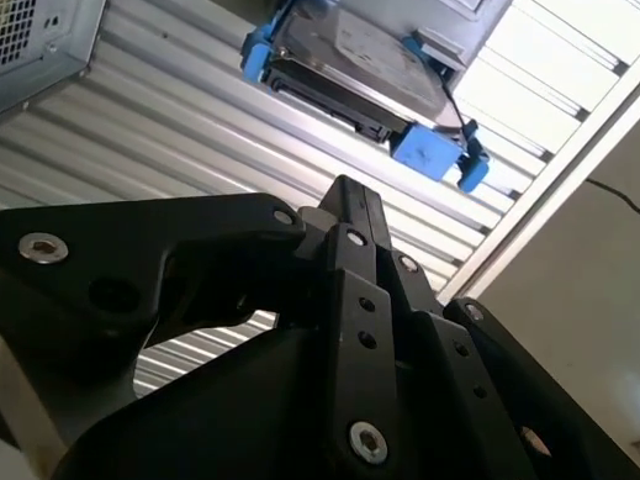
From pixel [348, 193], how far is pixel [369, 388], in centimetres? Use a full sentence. The straight-line distance between pixel [348, 193] and pixel [369, 388] is 8.1 cm.
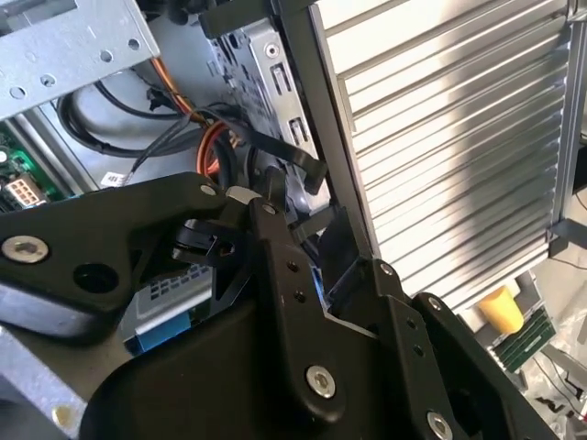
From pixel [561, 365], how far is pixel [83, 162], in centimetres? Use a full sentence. The straight-line distance between pixel [561, 365] and pixel [83, 162] is 211.7 cm.
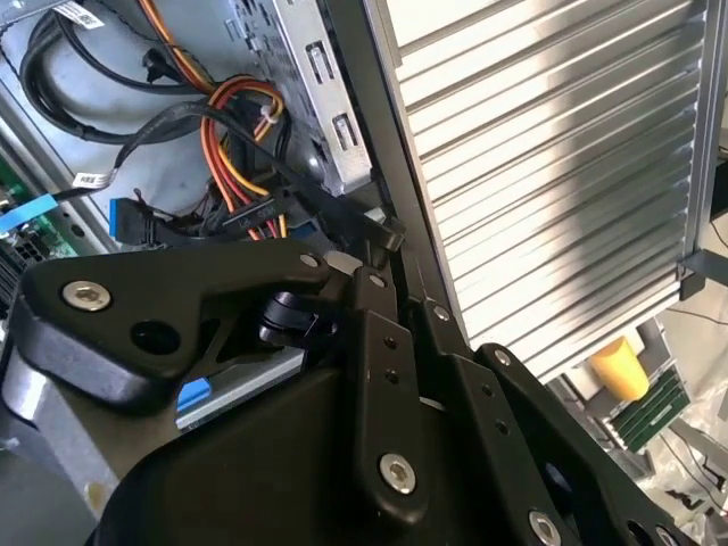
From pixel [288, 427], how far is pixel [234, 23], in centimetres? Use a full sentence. The straight-line distance between pixel [288, 427] and pixel [234, 23] is 26.8 cm.
